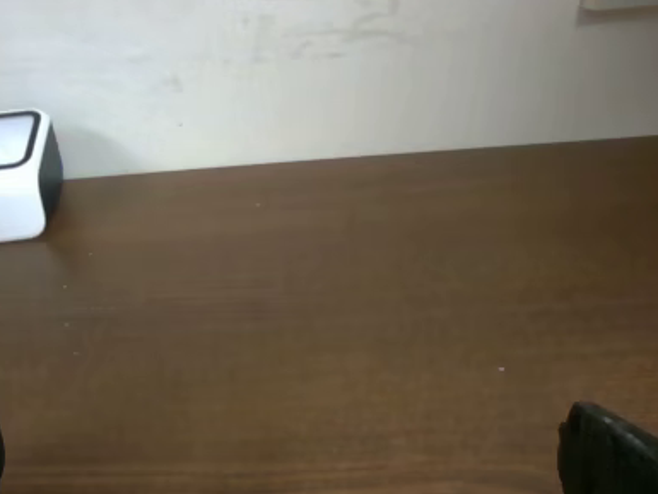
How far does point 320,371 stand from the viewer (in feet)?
1.134

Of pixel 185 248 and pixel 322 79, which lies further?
pixel 322 79

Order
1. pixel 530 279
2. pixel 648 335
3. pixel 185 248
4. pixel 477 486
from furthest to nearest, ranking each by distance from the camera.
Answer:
pixel 185 248 > pixel 530 279 > pixel 648 335 > pixel 477 486

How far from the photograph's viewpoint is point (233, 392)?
0.332m

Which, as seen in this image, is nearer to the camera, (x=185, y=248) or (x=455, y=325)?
(x=455, y=325)

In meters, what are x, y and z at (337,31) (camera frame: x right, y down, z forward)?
(0.007, -0.220, 0.563)

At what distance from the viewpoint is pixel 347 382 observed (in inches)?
13.33

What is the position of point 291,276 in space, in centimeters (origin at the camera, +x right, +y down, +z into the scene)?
(-3.1, 2.3, 43.6)

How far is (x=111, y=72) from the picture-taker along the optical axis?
0.555m

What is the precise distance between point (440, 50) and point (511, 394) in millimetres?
386

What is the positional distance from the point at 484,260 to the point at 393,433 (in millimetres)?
189

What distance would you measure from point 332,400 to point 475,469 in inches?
3.30

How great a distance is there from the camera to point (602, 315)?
15.37 inches

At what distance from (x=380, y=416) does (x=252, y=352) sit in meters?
0.093

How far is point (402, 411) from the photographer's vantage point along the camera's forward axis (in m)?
0.320

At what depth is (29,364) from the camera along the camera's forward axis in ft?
1.154

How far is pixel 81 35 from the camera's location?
0.531m

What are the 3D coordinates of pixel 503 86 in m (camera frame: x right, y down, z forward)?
(0.187, -0.175, 0.616)

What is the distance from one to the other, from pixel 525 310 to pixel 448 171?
0.234 meters

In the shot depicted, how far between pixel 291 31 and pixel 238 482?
17.22 inches

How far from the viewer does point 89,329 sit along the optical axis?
382mm

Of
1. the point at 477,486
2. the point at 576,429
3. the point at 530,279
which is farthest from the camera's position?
the point at 530,279

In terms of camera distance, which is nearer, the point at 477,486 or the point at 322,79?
the point at 477,486
